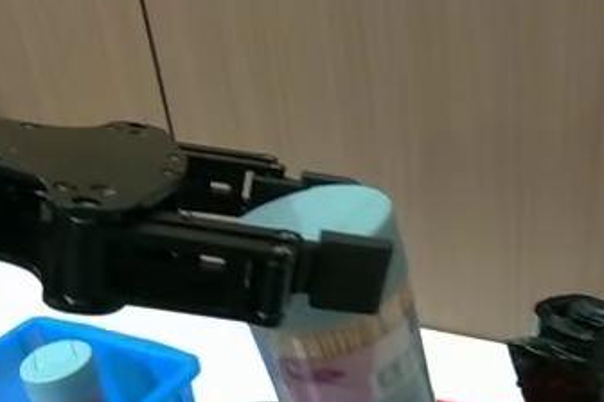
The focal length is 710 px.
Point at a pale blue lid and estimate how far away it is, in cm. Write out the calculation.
Pixel: (60, 372)
Endpoints: (23, 382), (95, 366)
Size in the image = √((95 - 23)² + (382 - 366)²) = 74 px
Actual size ≈ 4.7 cm
Distance = focal length · actual size / size in the image = 710 · 4.7 / 74 = 45.1 cm
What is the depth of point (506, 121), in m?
0.505
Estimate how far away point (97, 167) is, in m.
0.175
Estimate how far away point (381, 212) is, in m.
0.192
